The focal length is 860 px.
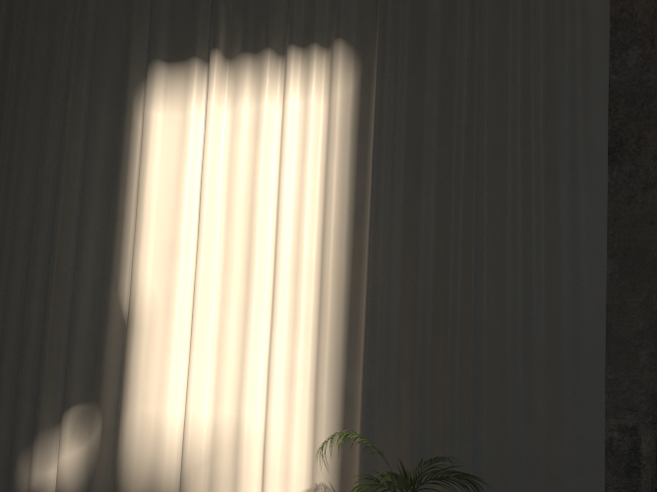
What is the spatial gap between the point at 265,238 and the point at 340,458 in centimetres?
179

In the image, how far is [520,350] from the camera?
5.91 m

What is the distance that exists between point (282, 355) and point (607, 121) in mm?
2772

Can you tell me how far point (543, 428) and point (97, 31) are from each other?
4.92 m

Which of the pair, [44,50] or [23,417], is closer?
[23,417]

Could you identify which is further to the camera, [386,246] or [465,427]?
[386,246]

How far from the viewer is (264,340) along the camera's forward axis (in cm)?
654

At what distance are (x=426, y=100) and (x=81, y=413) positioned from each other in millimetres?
3624

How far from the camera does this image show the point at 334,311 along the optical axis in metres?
6.35

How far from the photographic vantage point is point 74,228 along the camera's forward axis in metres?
7.31

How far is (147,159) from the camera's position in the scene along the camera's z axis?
23.3ft

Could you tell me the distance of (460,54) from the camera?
655 centimetres

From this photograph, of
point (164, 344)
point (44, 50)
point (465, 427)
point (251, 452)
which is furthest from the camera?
point (44, 50)

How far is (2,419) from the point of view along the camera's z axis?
6.99 metres

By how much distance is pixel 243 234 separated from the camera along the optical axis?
6.76 m

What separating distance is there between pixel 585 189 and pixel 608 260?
51 centimetres

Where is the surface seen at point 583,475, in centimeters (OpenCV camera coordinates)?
(167, 150, 561)

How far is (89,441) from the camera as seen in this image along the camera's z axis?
263 inches

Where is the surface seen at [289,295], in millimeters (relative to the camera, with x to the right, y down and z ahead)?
(-293, 371, 6510)

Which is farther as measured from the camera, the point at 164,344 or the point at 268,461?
the point at 164,344

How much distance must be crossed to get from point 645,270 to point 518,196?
0.97m

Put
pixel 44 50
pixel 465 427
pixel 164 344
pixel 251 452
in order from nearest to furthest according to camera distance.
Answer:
pixel 465 427 → pixel 251 452 → pixel 164 344 → pixel 44 50

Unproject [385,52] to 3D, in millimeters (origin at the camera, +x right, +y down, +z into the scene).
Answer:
(414, -1434, 6759)
